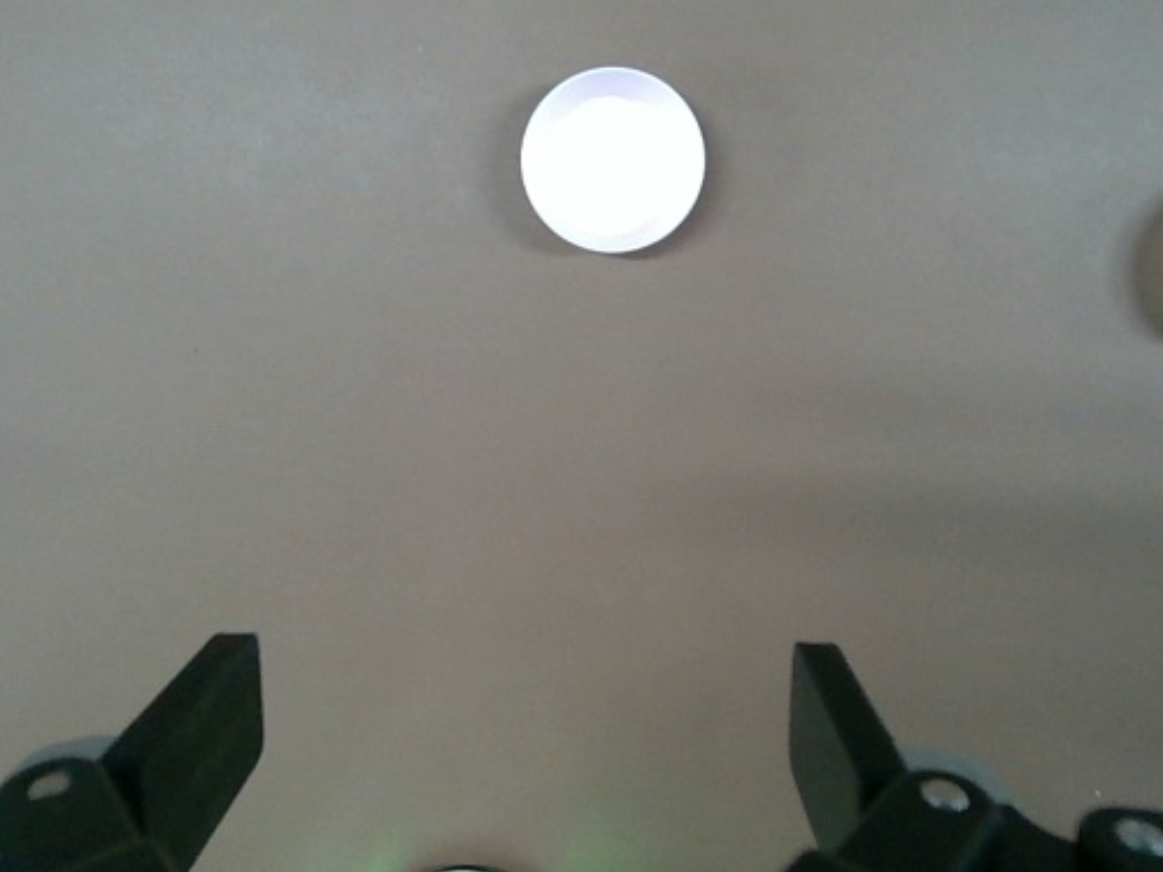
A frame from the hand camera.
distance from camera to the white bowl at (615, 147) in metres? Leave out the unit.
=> 0.625
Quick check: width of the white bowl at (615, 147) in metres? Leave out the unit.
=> 0.122
